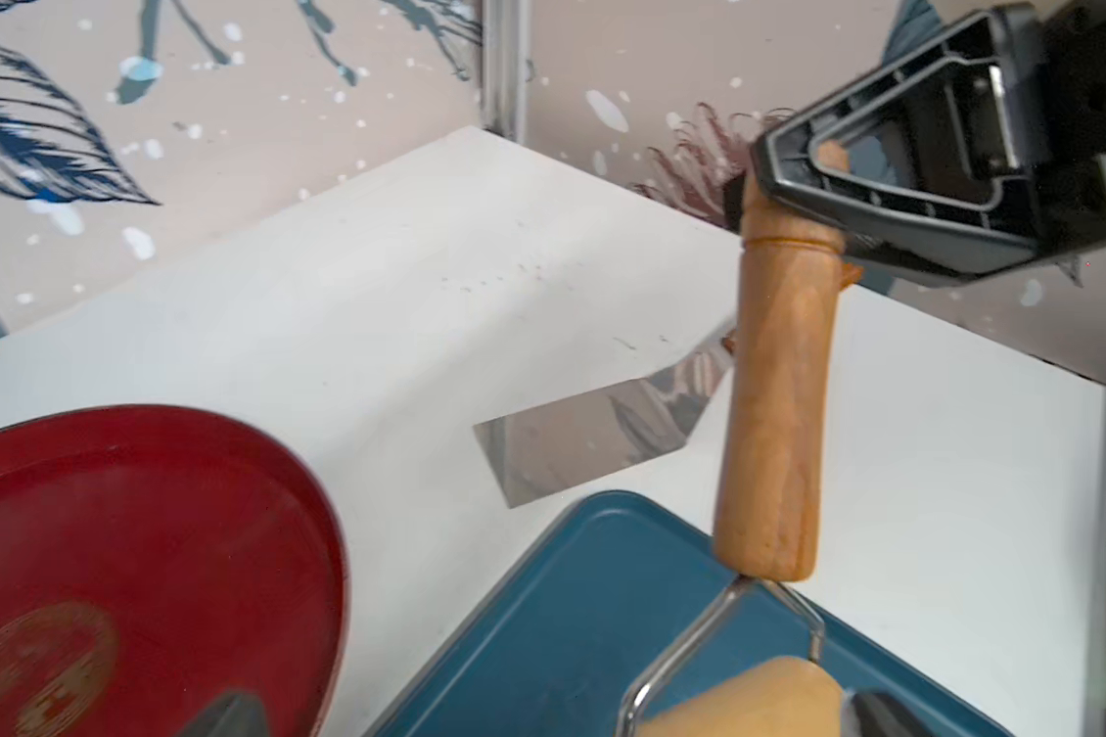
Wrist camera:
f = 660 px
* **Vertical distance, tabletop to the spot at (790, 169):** 26.9 cm
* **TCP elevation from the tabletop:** 24.4 cm
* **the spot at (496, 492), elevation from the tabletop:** 0.0 cm
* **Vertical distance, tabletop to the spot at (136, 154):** 8.1 cm
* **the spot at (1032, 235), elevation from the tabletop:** 26.1 cm
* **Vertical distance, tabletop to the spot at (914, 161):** 26.4 cm
